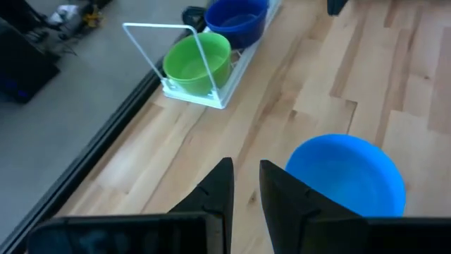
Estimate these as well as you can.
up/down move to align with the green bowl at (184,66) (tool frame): 0.018 meters up
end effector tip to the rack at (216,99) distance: 0.294 meters
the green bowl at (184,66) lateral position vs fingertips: 0.096 meters left
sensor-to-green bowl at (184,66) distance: 0.446 meters
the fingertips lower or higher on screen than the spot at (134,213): higher
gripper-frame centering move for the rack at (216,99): 0.030 meters left, 0.032 meters down
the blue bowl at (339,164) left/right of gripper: right
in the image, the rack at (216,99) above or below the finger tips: above
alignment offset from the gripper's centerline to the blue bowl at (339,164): 0.131 meters right, 0.085 meters down
